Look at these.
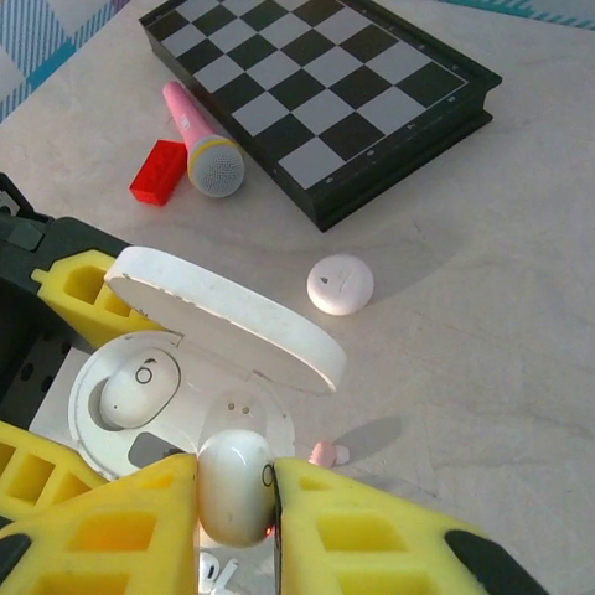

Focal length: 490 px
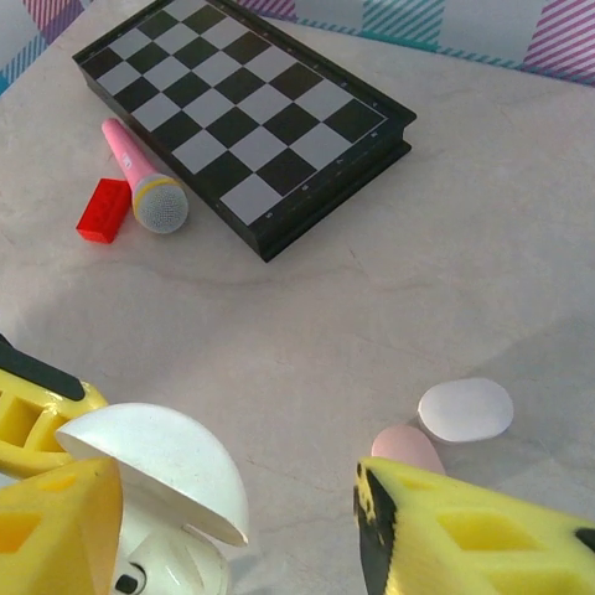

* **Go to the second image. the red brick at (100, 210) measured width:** 38 mm
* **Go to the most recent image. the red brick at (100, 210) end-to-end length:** 69 mm
